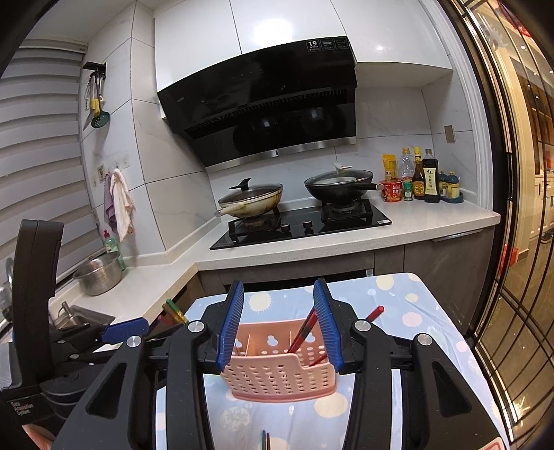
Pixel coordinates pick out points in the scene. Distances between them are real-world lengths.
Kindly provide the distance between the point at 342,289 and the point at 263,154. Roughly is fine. 878 mm
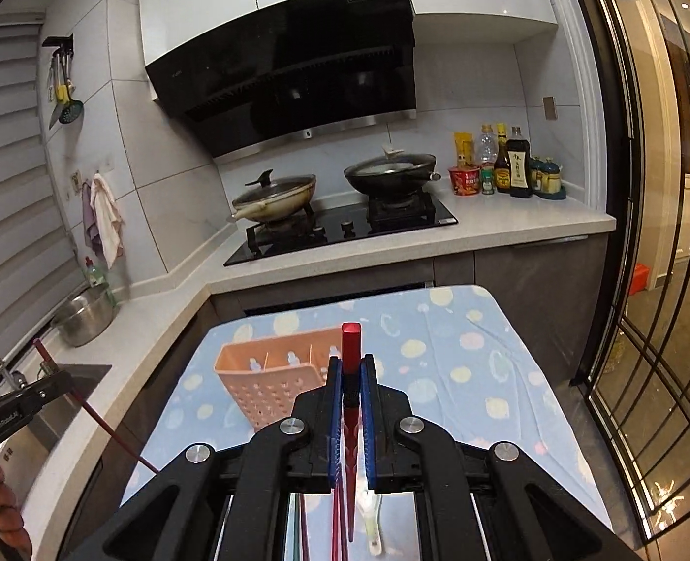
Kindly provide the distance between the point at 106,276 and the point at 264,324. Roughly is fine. 774 mm
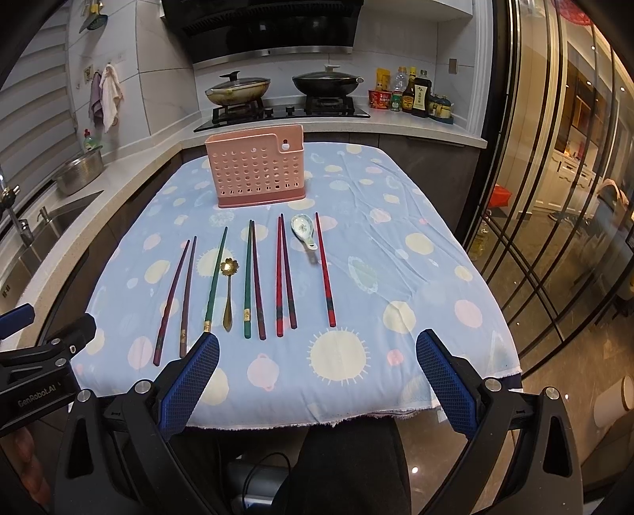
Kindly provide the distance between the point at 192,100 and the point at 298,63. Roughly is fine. 640 mm
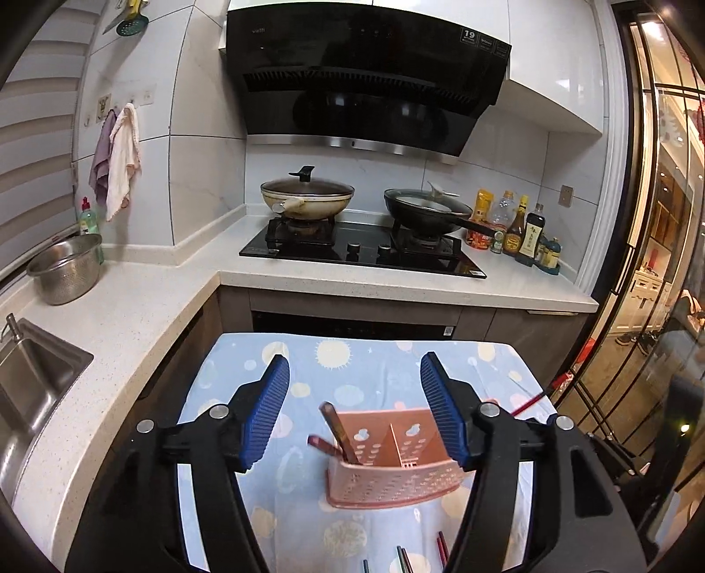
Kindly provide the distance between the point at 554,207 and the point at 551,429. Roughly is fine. 1375 mm
